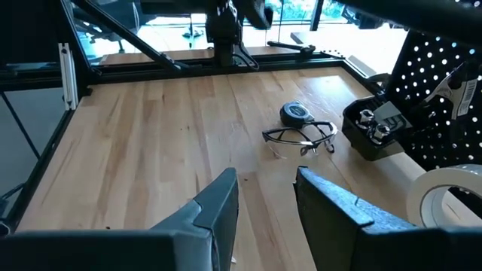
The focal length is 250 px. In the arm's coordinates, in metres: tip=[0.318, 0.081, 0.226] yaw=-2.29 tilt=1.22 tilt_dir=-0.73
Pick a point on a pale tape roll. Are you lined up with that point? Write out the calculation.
Pale tape roll: at (461, 176)
Going straight down, the gripper lands: below the image
Error right in the image ≈ 0.215 m
Error up in the image ≈ 0.093 m
Image right, in the arm's axes = (cos(yaw), sin(yaw)) = (cos(-2.29), sin(-2.29)) = (-0.659, -0.752)
Image up, in the arm's axes = (-sin(yaw), cos(yaw)) = (0.752, -0.659)
Move = error right * image right + error up * image up = 0.215 * (-0.659, -0.752) + 0.093 * (0.752, -0.659) = (-0.072, -0.223) m
Target = tip + move = (0.318, 0.081) + (-0.072, -0.223) = (0.246, -0.142) m
Distance to move = sqrt((-0.072)^2 + (-0.223)^2) = 0.234 m
Lined up (within 0.02 m)? 0.234 >= 0.02, so no
